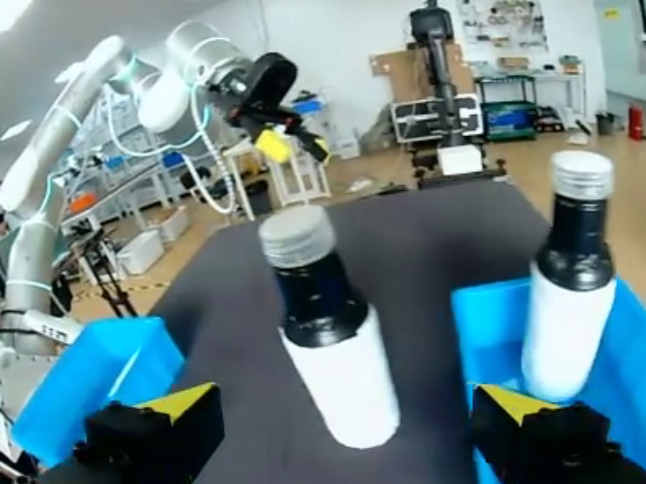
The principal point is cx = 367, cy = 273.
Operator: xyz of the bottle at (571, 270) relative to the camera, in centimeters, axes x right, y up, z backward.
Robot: 13.4, -0.1, -19.2
